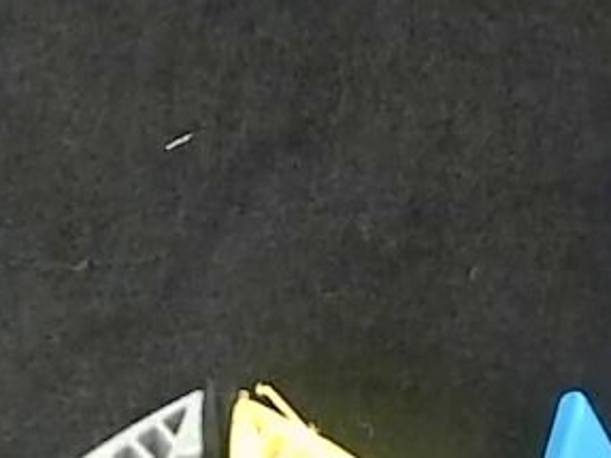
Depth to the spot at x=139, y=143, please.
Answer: About 157 mm.
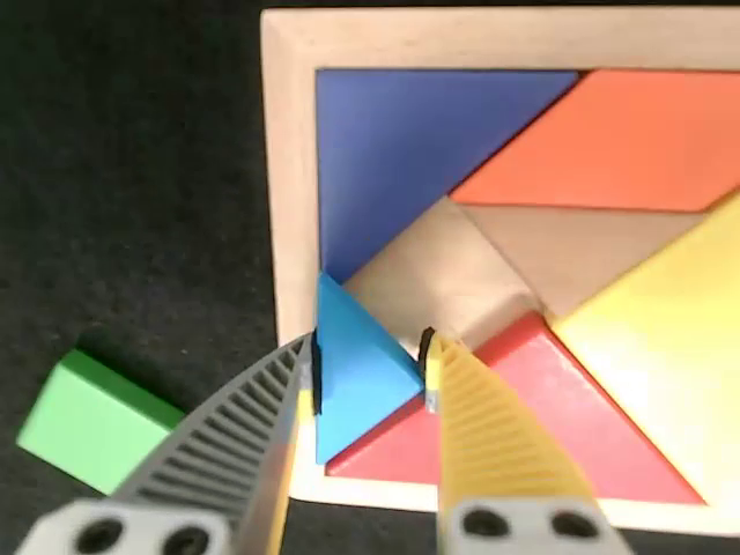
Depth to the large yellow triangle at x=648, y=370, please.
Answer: About 120 mm.
